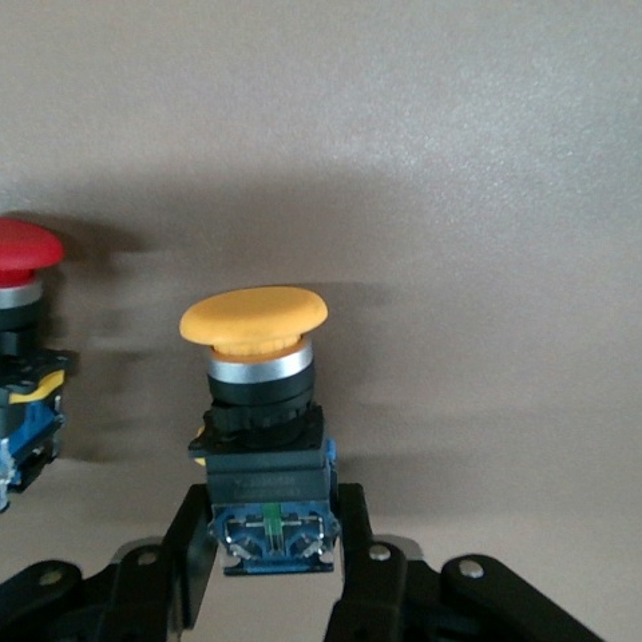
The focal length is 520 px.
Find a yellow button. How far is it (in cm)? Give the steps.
Pixel: (250, 321)
Edges: (181, 331), (327, 313)
Span in the image = sqrt((327 - 181)^2 + (331 - 313)^2) = 147 px
True span ≈ 3.8 cm
Depth = focal length * true span / span in the image = 520 * 3.8 / 147 = 13.4 cm
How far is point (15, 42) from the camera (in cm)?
14.2
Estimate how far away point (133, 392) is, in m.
0.167
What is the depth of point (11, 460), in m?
0.143
